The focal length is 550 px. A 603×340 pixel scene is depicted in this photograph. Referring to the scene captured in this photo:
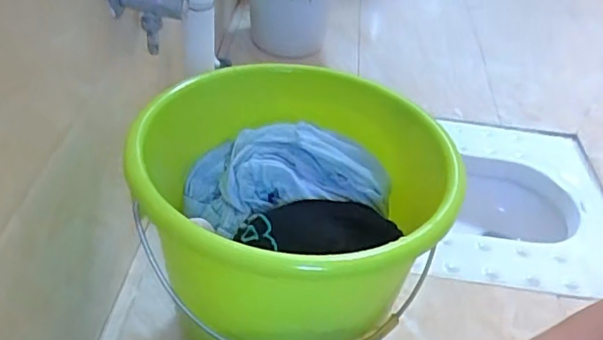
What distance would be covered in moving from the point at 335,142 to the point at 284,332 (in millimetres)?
215

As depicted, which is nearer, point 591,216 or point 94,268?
point 94,268

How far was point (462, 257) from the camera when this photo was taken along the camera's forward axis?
2.827 feet

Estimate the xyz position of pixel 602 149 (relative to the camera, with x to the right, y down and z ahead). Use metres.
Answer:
(0.594, -0.041, 1.112)

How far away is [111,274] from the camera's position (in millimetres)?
688

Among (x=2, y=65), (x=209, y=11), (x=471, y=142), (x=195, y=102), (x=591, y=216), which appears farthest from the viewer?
(x=471, y=142)

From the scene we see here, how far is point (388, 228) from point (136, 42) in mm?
372

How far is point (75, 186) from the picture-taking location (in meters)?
0.571

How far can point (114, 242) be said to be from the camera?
682 mm

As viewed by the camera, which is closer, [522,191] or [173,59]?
[173,59]

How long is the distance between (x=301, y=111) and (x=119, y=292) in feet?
1.130

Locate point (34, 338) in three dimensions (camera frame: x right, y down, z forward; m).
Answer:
(-0.249, 0.157, 0.508)

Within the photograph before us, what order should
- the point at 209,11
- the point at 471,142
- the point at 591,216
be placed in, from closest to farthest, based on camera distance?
the point at 209,11
the point at 591,216
the point at 471,142

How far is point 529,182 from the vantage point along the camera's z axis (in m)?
1.080

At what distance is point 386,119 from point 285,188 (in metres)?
0.131

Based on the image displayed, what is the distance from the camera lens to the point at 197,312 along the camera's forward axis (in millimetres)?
515

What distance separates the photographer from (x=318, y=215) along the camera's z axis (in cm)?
55.3

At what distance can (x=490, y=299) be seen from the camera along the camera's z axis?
2.647ft

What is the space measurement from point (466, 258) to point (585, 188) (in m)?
0.347

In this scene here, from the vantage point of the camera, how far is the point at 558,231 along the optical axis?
3.518 feet

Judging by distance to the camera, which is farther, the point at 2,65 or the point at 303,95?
the point at 303,95

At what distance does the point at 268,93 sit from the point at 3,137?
0.953ft

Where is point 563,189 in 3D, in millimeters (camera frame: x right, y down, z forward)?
(494, 38, 1058)
